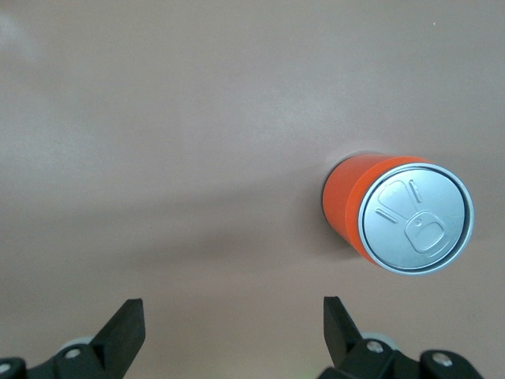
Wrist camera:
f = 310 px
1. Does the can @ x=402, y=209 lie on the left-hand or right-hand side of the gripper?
right
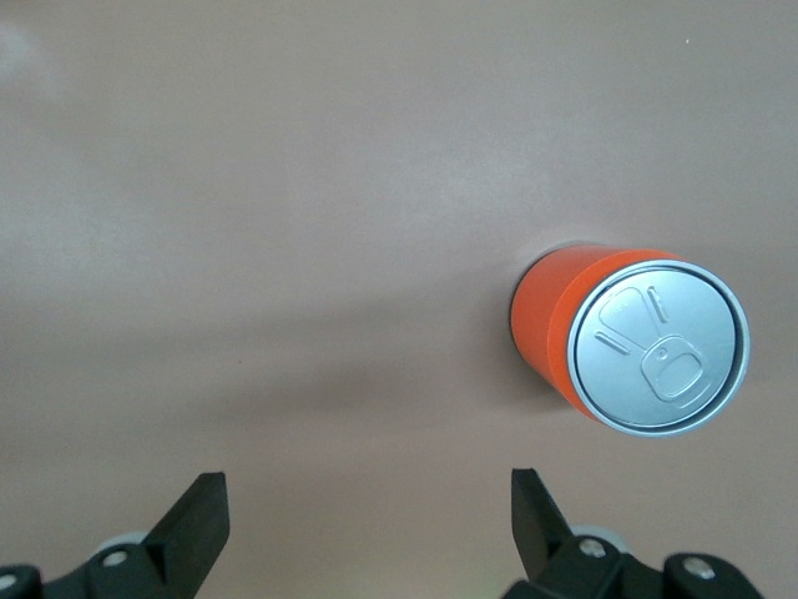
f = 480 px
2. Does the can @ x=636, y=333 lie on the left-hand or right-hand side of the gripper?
right
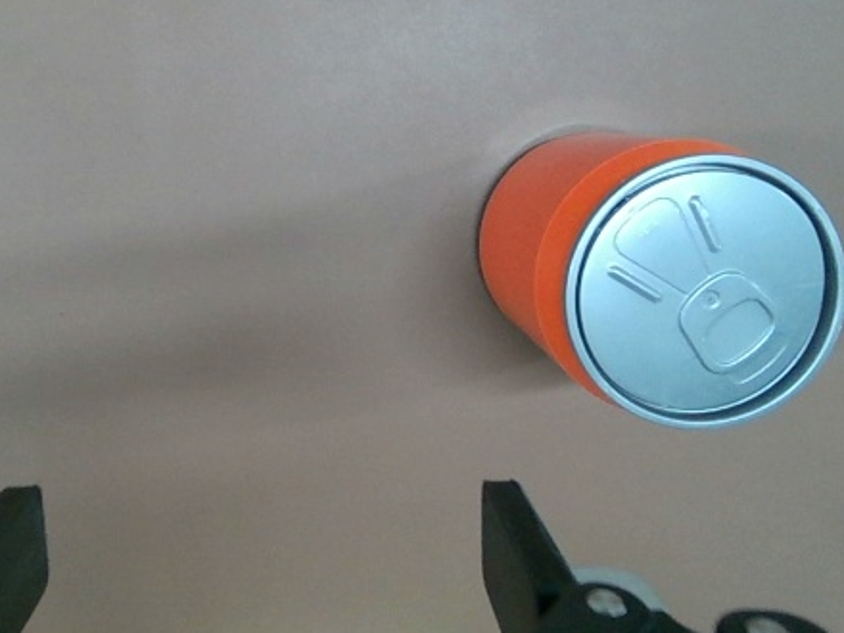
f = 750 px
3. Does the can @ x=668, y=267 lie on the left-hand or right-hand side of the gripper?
right
